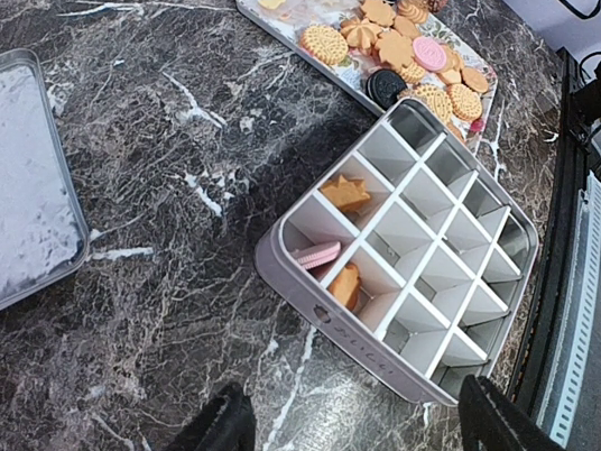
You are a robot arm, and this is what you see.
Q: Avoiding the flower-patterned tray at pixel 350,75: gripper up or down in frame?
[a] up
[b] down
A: [b] down
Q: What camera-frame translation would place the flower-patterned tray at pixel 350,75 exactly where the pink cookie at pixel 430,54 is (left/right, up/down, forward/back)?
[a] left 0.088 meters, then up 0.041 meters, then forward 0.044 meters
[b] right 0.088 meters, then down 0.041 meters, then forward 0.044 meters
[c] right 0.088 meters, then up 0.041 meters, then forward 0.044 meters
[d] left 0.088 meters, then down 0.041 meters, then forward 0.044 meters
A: [c] right 0.088 meters, then up 0.041 meters, then forward 0.044 meters
